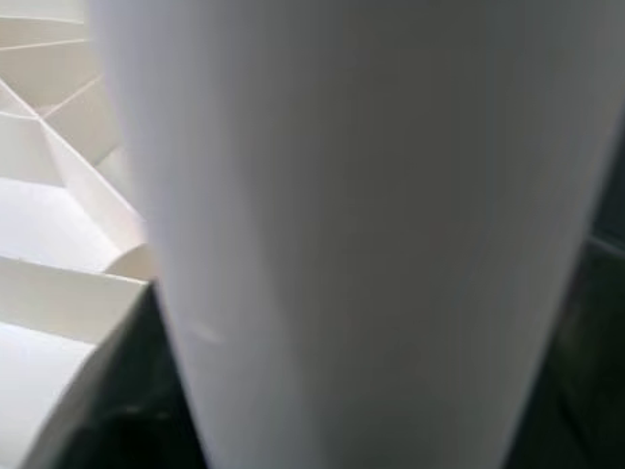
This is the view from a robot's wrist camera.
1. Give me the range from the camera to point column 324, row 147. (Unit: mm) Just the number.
48
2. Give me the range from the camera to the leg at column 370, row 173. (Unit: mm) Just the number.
49
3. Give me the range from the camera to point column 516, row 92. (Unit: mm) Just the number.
44
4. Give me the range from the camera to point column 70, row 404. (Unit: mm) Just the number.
62
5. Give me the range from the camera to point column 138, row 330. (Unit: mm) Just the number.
66
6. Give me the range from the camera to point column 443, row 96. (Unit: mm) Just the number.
44
